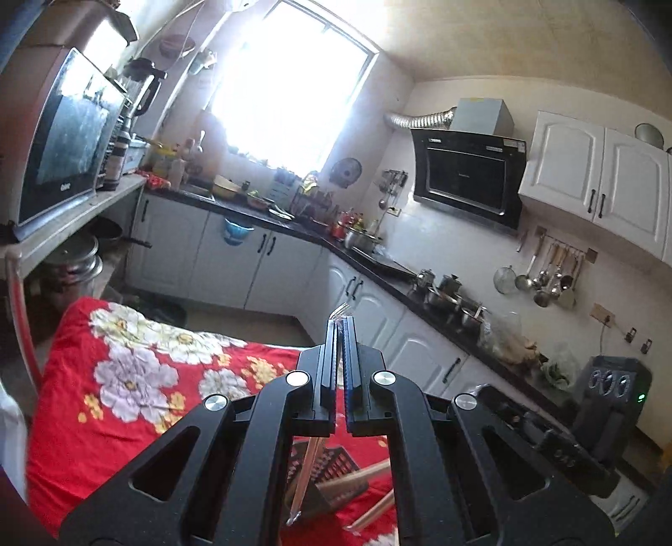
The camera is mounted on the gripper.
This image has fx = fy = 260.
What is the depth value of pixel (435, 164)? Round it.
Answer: around 1.6 meters
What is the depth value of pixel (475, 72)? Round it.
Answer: around 1.5 meters
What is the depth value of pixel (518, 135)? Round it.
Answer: around 1.3 meters
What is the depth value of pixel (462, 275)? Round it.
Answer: around 1.5 meters
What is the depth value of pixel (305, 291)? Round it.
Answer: around 1.9 meters
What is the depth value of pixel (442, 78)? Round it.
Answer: around 1.9 meters
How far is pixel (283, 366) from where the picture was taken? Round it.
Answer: around 0.6 meters
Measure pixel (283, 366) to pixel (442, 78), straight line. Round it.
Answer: around 2.8 meters
